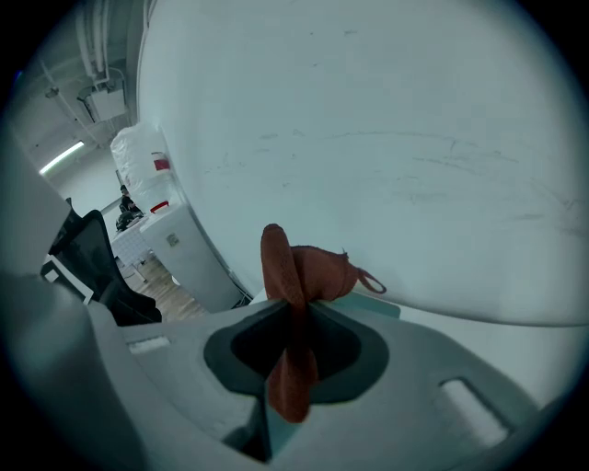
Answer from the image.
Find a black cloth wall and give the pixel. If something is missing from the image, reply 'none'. none
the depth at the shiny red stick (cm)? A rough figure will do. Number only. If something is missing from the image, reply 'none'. none
